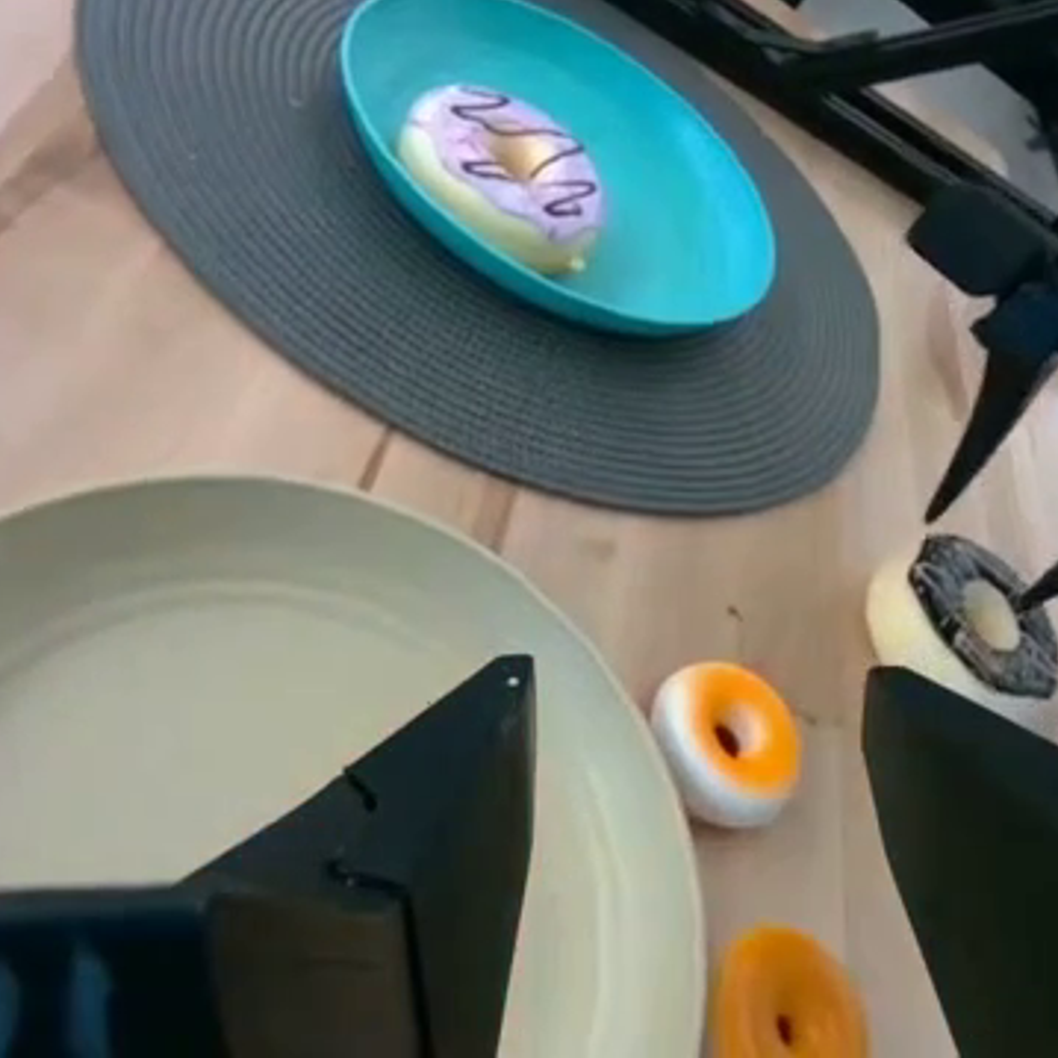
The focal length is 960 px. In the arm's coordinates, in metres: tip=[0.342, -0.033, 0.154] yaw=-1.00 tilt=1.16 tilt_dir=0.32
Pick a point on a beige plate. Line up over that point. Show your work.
Beige plate: pixel (30, 705)
Going straight down, the gripper lands at: (338, 1030)
Gap right in the picture: about -0.081 m
Gap up in the picture: about 0.050 m
Picture right, in the arm's axes = (cos(yaw), sin(yaw)) = (cos(-1.00), sin(-1.00)) = (0.540, -0.841)
Picture up, in the arm's axes = (-sin(yaw), cos(yaw)) = (0.841, 0.540)
Move = gap right * picture right + gap up * picture up = -0.081 * (0.540, -0.841) + 0.050 * (0.841, 0.540) = (-0.002, 0.095) m
Goal = tip + move = (0.342, -0.033) + (-0.002, 0.095) = (0.340, 0.062) m
Distance to move = sqrt((-0.002)^2 + 0.095^2) = 0.095 m
Already lined up (within 0.02 m)? 0.095 >= 0.02, so no
